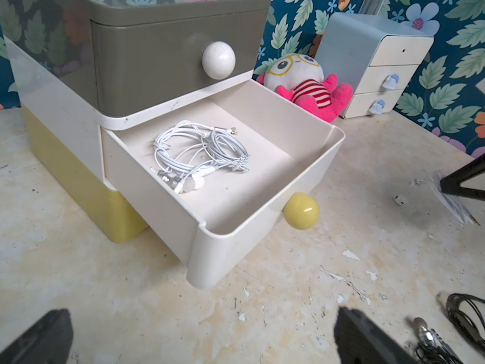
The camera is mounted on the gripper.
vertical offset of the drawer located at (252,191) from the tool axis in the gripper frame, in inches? 2.2 in down
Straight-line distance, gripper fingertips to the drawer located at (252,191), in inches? 7.0 in
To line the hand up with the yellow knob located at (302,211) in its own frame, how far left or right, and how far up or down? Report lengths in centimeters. 7.3 cm to the right / 4.4 cm down
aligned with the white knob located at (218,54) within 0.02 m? no
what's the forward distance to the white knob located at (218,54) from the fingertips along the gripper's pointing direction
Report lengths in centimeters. 18.1 cm
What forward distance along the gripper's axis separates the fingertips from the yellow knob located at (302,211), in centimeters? 11.9 cm
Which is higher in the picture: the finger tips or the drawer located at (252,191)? the drawer located at (252,191)
